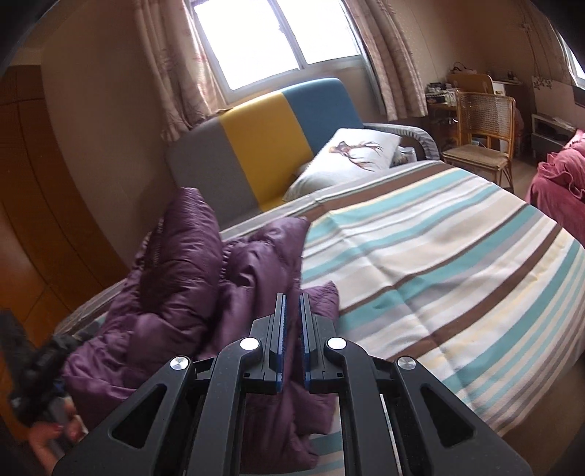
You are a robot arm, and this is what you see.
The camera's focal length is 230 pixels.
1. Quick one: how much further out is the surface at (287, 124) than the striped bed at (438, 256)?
82.7 centimeters
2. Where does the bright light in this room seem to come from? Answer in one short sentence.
Bright daylight comes in through the window.
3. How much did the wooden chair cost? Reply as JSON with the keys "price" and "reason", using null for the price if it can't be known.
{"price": null, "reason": "The photo does not show what the chair cost."}
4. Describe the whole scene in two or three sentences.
This is a bedroom with a large bed covered in a striped sheet, with a crumpled purple blanket heaped on the near side and a white printed pillow at the head. Behind the bed are a grey, yellow and blue panel and a window with curtains, and a wooden chair stands on the far side. Two dark gripper fingers reach in from the bottom of the view.
